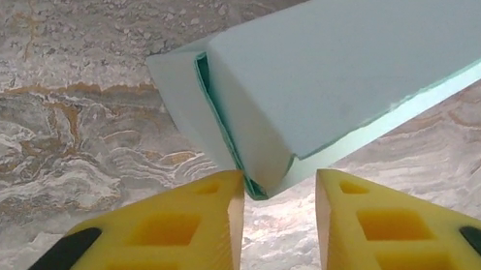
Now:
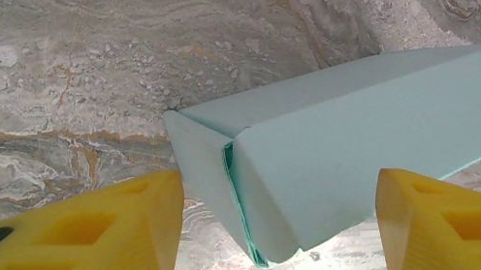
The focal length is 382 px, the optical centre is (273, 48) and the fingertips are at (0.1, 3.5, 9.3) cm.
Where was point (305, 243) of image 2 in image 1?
[302, 150]
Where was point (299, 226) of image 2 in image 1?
[290, 131]
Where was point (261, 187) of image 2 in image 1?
[240, 91]
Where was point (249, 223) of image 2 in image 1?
[237, 146]
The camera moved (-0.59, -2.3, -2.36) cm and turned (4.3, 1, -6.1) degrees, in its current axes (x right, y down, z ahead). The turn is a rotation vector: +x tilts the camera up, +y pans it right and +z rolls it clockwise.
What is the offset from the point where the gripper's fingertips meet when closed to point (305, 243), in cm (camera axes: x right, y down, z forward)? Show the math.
Match in image 1: (302, 150)
Lens distortion: small
Without the rotation = (302, 150) rotated by (-4.3, -1, 6.1) degrees = (283, 183)
Disparity in y = 183 - 243 = -60 px
Pixels from centre = 183 - 48 = 135 px
Depth = (focal length × move down - pixels from centre × move ahead) / disparity = (382 × (-2.3) - 135 × (-2.36)) / (-60) = (-878.6 - (-318.6)) / (-60) = -560 / (-60) = 9.3 cm
Right of the camera = (x - centre x) × depth / focal length = (305 - 273) × 9.3 / 382 = 0.8 cm
Down from the camera = (y - centre y) × depth / focal length = (243 - 48) × 9.3 / 382 = 4.7 cm
Offset = (right, down, depth) - fingertips = (0.8, 4.7, 9.3) - (0.1, 3.5, 9.3) = (0.7, 1.2, 0.0) cm
Between the fingers? maybe
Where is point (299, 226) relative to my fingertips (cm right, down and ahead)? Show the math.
Match in image 1: (290, 131)
Lens distortion: small
Without the rotation = (290, 131) rotated by (-4.3, -1, 6.1) degrees = (273, 163)
Disparity in y = 163 - 226 = -63 px
Pixels from centre = 163 - 48 = 115 px
Depth = (focal length × move down - pixels from centre × move ahead) / disparity = (382 × (-2.3) - 115 × (-2.36)) / (-63) = (-878.6 - (-271.4)) / (-63) = -607.2 / (-63) = 9.6 cm
Right of the camera = (x - centre x) × depth / focal length = (299 - 273) × 9.6 / 382 = 0.7 cm
Down from the camera = (y - centre y) × depth / focal length = (226 - 48) × 9.6 / 382 = 4.5 cm
Offset = (right, down, depth) - fingertips = (0.7, 4.5, 9.6) - (0.1, 3.5, 9.3) = (0.6, 1.0, 0.3) cm
Between the fingers? maybe
